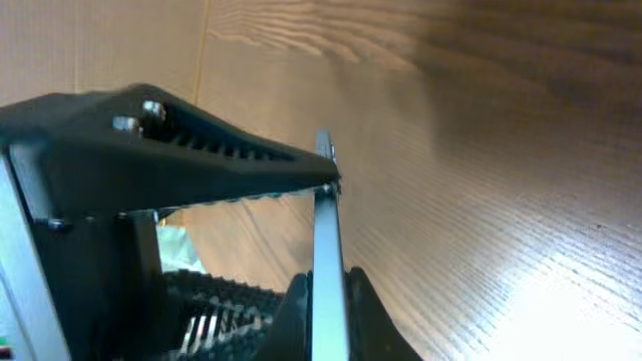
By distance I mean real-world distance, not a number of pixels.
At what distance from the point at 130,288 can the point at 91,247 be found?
1.57 inches

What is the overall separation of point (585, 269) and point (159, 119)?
20.2cm

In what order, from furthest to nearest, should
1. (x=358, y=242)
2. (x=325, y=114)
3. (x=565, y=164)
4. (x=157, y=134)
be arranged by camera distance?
(x=325, y=114) → (x=358, y=242) → (x=565, y=164) → (x=157, y=134)

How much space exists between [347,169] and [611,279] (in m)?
0.20

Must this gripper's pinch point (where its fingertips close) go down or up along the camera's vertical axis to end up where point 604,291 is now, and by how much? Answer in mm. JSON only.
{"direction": "down", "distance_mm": 19}

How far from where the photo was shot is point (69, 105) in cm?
8.4

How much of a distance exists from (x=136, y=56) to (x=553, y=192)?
713 millimetres

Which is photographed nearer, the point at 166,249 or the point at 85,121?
the point at 85,121

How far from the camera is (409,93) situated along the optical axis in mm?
250

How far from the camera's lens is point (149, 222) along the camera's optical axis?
137 mm

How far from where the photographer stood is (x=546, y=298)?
17.3 centimetres

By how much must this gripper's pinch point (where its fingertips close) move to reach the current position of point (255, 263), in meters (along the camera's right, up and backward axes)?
(-0.090, -0.086, -0.371)

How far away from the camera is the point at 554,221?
171mm

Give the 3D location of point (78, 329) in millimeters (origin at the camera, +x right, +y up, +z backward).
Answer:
(-65, -41, -88)

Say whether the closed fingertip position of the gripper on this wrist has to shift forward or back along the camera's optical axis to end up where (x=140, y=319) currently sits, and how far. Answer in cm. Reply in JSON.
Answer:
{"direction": "forward", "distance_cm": 3.7}

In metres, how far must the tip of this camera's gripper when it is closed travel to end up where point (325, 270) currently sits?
0.01

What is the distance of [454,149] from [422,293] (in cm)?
10.6

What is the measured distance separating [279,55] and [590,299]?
1.263 feet

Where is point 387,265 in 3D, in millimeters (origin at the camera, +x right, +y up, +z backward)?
(57, -70, -265)

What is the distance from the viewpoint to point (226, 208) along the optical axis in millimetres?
563

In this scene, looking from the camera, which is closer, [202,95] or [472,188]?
[472,188]

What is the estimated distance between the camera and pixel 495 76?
19.7 cm

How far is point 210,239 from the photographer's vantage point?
63.2 centimetres

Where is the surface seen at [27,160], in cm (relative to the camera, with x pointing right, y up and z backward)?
(-5.7, 0.3, -6.3)

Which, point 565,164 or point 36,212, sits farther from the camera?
point 565,164

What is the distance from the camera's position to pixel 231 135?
4.29 inches

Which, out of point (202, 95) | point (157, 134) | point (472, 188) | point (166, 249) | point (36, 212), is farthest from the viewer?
point (166, 249)
